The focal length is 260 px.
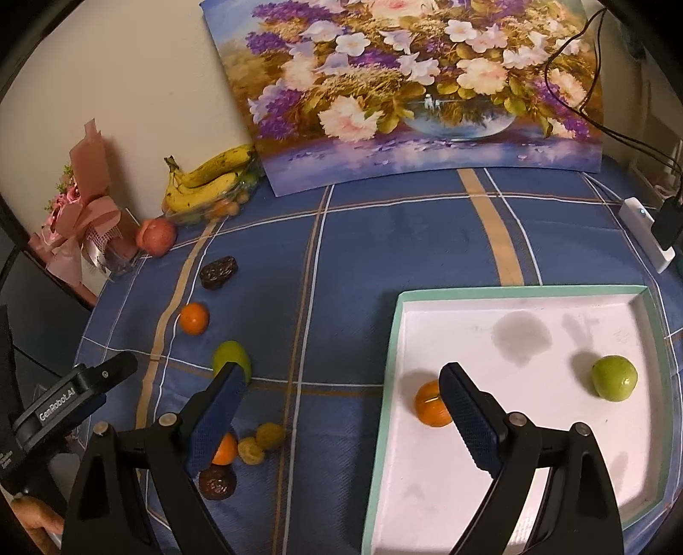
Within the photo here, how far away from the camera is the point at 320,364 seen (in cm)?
22.6

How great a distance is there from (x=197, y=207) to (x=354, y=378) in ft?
1.265

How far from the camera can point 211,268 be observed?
0.310 metres

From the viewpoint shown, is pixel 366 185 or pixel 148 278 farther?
pixel 148 278

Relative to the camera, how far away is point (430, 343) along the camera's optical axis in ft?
0.678

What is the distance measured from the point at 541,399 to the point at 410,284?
16.1 cm

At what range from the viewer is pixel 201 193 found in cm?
38.2

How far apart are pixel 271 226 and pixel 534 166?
1.361ft

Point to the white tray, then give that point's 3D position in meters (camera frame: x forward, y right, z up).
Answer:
(533,294), at (0.179, 0.165, -0.001)

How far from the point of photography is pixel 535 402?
0.151 meters

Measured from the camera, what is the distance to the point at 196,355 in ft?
0.888

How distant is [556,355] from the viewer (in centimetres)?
16.2

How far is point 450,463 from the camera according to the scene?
0.149 metres

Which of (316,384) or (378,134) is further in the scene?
(378,134)

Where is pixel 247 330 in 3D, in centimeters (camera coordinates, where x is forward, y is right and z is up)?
(27.0, -10.1, -4.1)

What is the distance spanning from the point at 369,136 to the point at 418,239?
17.2cm

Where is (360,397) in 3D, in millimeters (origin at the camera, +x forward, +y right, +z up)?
(201, 16, -85)
